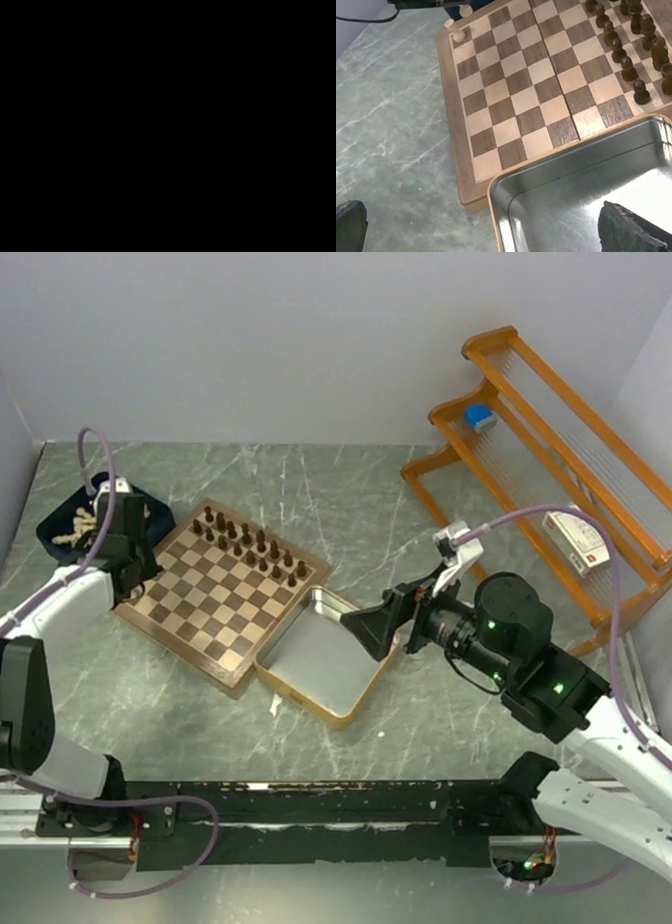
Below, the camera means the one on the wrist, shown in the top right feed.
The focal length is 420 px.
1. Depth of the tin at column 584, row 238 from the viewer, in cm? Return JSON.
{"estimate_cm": 39.9}
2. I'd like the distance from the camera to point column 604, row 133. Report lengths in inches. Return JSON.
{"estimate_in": 16.1}
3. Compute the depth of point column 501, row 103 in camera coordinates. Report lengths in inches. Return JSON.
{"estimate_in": 19.7}
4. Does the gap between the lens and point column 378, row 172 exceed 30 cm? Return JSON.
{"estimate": true}
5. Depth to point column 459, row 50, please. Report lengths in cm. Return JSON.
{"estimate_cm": 58.2}
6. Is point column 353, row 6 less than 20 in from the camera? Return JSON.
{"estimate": false}
